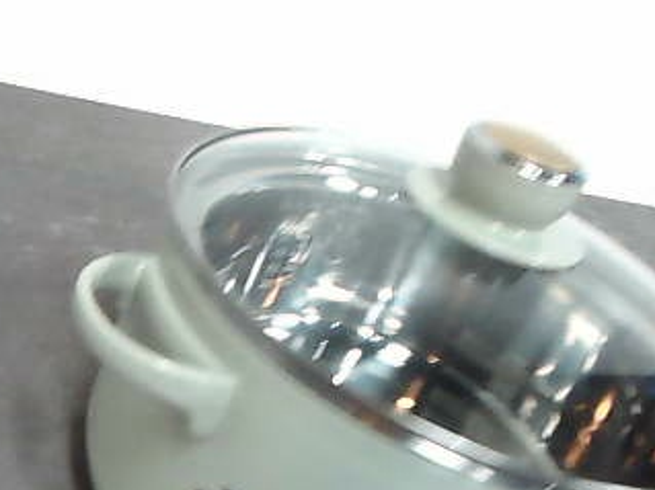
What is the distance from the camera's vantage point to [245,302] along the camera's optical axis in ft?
0.947

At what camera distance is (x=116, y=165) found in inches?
26.51

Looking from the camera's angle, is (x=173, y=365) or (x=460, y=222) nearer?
(x=173, y=365)

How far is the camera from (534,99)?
0.929m

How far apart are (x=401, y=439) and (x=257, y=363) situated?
0.160 feet

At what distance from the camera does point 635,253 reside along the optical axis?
35.50 inches

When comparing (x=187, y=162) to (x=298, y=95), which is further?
(x=298, y=95)

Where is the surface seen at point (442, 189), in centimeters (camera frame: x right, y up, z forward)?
(4.2, 2.0, 35.3)

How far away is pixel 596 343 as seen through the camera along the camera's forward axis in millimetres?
437

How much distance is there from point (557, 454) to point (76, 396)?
22.7cm

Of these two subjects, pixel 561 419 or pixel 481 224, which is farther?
pixel 561 419

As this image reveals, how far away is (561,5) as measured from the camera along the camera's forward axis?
0.879m

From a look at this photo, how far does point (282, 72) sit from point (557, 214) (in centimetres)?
51.8

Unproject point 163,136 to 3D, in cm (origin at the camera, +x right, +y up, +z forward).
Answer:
(-13.2, 8.8, 75.2)

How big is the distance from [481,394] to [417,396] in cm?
3.0

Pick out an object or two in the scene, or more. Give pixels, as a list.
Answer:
- lid (465, 314)

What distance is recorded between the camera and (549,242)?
33.9cm

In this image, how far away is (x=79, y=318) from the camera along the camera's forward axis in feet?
0.938
